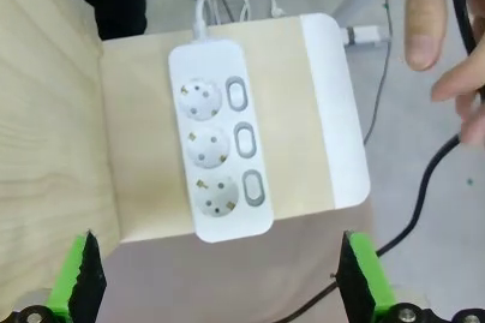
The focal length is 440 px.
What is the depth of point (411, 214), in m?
1.369
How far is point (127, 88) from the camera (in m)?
0.420
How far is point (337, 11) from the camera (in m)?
1.149
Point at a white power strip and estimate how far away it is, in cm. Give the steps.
Position in the image: (228, 192)
Endpoints: (202, 40), (236, 238)
Span in pixels = sqrt((236 - 202)^2 + (238 - 40)^2) = 201 px
True span: about 17.7 cm
Depth = focal length * true span / span in pixels = 440 * 17.7 / 201 = 38.7 cm
